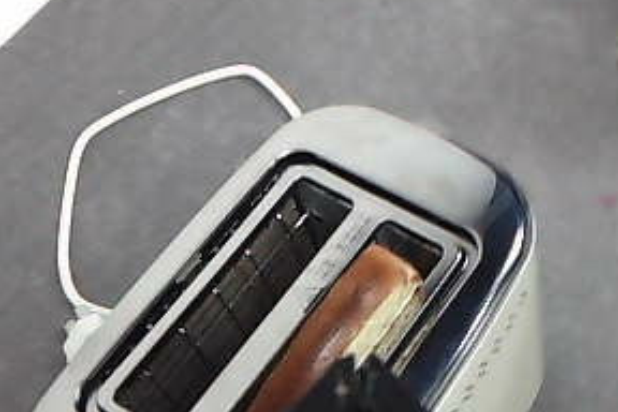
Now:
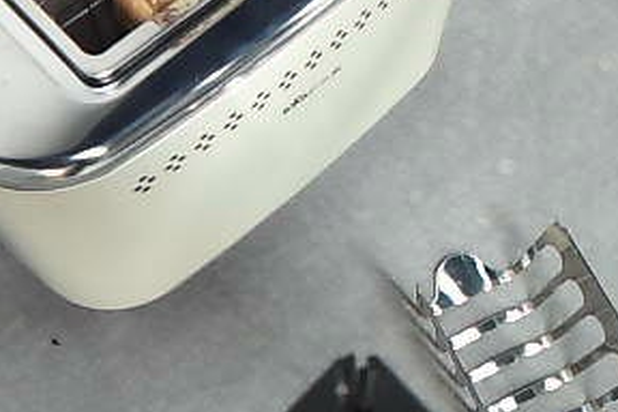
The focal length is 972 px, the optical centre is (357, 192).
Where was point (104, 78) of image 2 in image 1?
out of view
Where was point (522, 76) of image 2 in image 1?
out of view
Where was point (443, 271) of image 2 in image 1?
out of view
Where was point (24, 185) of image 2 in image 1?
out of view
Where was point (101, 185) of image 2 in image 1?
out of view
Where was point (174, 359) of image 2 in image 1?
out of view
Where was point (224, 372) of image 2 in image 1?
out of view
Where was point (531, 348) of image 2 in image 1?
out of view
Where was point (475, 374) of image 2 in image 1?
out of view
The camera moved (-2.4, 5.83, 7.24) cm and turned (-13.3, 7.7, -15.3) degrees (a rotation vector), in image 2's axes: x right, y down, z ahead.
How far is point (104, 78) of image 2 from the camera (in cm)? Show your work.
In image 1: out of view, so can't triangulate
Estimated depth: about 32.0 cm
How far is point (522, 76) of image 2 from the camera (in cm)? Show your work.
In image 1: out of view, so can't triangulate
Estimated depth: about 54.2 cm
